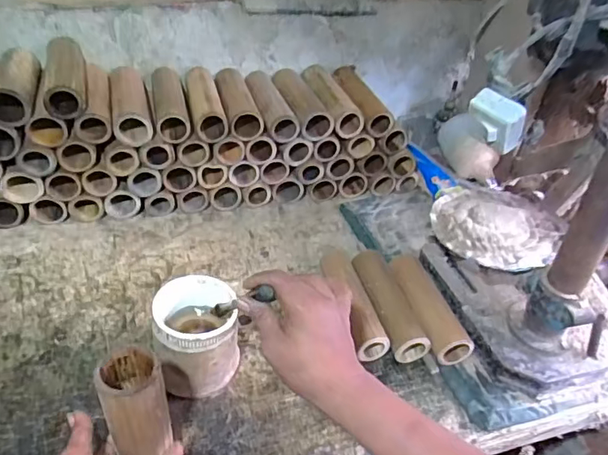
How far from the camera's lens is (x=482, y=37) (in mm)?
998

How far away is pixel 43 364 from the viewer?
2.118 ft

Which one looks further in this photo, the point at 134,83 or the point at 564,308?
the point at 134,83

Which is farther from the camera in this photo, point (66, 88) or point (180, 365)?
point (66, 88)

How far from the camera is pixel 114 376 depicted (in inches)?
18.92

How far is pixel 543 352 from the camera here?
66.0 cm

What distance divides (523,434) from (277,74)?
2.373 feet

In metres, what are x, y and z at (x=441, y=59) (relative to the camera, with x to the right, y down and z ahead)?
(0.285, -0.348, 1.053)

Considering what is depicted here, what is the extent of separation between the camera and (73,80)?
0.717 meters

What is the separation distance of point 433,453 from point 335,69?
0.770 meters

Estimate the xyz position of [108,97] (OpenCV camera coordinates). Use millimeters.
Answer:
(-308, -204, 799)

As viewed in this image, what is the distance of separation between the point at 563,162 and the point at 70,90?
31.87 inches

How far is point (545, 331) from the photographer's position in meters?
0.668

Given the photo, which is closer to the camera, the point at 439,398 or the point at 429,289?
the point at 439,398

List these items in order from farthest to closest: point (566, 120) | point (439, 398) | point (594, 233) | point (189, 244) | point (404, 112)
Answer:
point (404, 112) → point (566, 120) → point (189, 244) → point (439, 398) → point (594, 233)

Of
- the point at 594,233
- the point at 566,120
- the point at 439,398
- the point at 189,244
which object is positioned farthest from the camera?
the point at 566,120

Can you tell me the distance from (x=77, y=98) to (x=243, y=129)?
0.248m

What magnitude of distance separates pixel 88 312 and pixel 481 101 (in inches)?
22.56

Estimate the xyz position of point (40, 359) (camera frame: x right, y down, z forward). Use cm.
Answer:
(-33.7, 16.9, 65.0)

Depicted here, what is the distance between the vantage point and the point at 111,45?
85.5 centimetres

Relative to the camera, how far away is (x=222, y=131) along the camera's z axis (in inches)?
32.58

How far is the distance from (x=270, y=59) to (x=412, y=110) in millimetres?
349

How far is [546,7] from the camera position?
53.8cm
